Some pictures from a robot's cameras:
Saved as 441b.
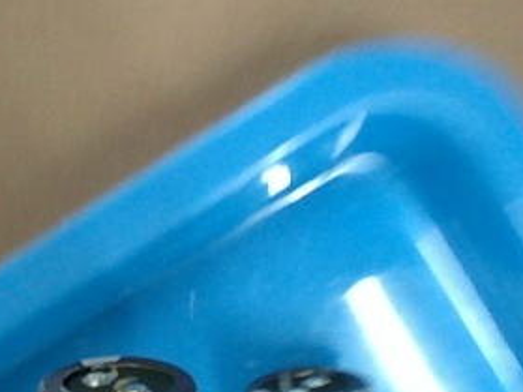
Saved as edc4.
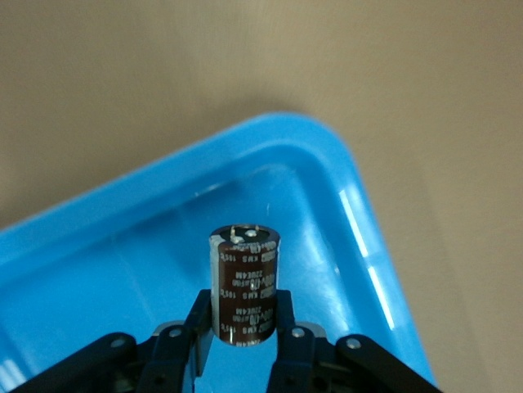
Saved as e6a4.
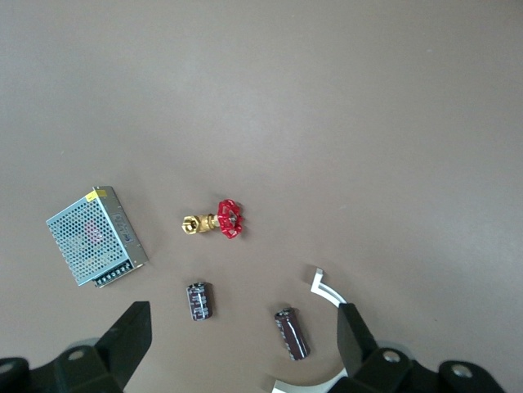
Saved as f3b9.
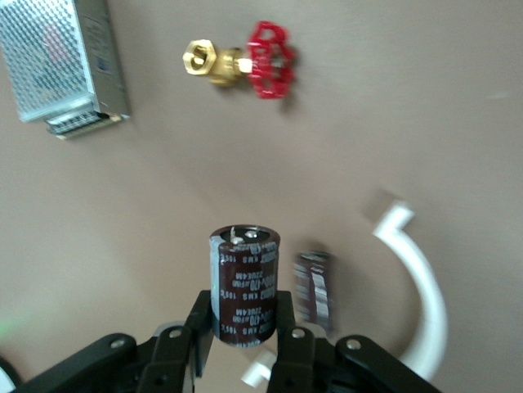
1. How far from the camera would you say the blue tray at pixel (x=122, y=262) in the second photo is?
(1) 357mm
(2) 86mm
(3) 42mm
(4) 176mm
4
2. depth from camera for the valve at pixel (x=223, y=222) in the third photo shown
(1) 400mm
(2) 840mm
1
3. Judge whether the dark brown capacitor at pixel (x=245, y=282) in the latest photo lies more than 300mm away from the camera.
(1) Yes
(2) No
2
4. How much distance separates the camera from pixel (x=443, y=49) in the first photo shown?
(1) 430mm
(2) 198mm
2
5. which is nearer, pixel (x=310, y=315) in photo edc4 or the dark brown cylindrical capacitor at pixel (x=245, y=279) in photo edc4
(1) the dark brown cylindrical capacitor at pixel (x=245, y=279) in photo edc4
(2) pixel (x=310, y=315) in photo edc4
1
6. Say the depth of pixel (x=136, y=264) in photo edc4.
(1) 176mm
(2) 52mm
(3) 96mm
1
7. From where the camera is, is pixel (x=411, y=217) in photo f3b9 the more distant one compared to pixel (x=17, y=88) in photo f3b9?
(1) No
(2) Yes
1
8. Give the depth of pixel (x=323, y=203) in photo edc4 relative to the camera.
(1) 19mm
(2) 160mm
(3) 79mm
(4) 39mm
2
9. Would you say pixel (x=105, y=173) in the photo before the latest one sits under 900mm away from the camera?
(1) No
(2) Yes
2
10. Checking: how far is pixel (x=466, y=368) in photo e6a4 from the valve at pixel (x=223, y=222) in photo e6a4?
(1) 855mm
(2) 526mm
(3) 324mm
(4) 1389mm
3
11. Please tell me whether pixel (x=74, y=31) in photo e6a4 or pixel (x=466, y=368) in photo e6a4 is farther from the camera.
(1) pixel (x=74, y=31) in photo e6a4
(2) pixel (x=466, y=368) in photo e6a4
1
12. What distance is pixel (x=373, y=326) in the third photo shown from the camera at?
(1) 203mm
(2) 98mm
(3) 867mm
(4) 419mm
4
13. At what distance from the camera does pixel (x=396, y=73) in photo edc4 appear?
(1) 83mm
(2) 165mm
2
